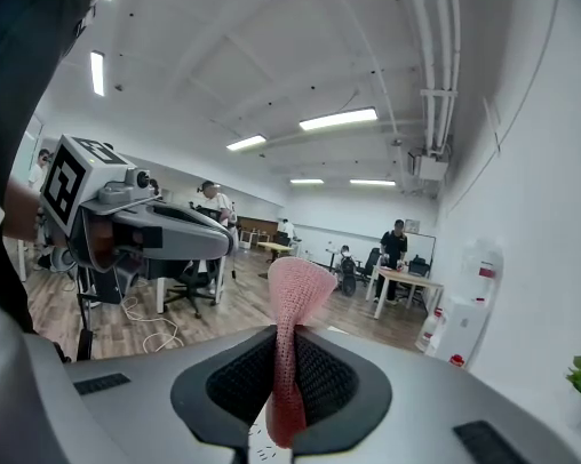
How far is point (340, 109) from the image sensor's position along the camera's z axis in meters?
2.931

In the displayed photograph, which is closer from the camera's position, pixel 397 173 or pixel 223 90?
pixel 223 90

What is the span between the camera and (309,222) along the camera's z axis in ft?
21.324

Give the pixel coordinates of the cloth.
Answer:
(296,289)

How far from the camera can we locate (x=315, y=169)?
5539 millimetres

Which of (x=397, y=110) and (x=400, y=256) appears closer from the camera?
(x=397, y=110)

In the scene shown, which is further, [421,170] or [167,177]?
[167,177]

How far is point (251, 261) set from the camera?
192.62 inches

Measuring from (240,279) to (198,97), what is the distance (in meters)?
4.051

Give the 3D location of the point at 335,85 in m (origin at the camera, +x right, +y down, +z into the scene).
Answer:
(0.757, -2.495, 2.418)

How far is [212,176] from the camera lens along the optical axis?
4.772m

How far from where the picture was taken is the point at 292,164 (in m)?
5.495

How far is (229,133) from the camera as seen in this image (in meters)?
4.365

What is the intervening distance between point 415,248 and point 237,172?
19.081ft

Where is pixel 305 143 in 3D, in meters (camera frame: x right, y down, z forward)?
(0.389, -2.252, 4.157)

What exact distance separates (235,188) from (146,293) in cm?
424.0

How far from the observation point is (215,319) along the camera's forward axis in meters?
1.712

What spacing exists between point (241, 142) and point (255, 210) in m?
3.021
